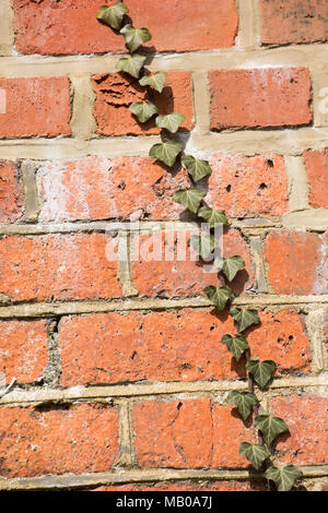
In actual size, not how it looks in the picture, is the red brick at (172, 346) or the ivy leaf at (283, 476) bigger?
Answer:
red brick
What's the camera's distance to the ivy leaf at (283, 476)? Report lengths in centimeters. Just the number.
Answer:
81.9
Estimate the camera's range to the red brick at (172, 346). Report lengths in centimeters. Just the number.
Answer:
83.4
